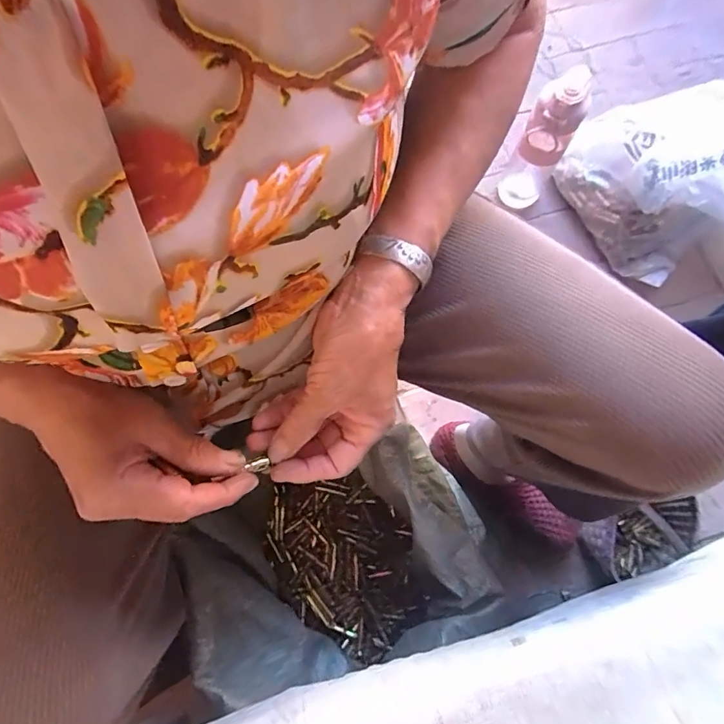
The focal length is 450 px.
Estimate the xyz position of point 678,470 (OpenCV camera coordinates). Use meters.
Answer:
(0.195, 0.067, 0.280)

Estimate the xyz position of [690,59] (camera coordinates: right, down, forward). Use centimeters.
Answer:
(62.6, -57.6, 87.5)

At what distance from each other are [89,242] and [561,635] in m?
0.339

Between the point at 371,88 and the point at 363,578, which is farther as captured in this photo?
the point at 363,578

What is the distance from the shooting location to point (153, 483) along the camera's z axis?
0.245 metres

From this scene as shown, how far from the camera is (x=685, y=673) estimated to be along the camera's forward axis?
0.270 meters

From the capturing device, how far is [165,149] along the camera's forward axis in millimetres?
158

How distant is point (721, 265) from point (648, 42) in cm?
52.3

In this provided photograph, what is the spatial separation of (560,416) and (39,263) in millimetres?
310

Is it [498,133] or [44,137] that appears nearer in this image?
[44,137]

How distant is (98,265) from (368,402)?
173 mm

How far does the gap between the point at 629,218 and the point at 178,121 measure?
794 millimetres

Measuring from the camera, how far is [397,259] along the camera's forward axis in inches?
10.97

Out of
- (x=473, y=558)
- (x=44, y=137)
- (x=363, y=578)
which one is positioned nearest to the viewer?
(x=44, y=137)

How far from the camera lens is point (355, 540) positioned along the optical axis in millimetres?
554

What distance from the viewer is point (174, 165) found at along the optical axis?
16.1 centimetres

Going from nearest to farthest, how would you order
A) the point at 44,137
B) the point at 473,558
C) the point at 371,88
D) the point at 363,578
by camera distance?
1. the point at 44,137
2. the point at 371,88
3. the point at 473,558
4. the point at 363,578

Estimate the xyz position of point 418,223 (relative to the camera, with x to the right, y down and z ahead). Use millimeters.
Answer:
(35, -88, 286)

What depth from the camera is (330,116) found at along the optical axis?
6.70 inches

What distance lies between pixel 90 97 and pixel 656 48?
1.182m

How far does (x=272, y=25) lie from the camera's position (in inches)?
5.96

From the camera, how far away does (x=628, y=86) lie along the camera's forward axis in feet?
2.931

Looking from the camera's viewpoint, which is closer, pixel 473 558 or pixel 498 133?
pixel 498 133
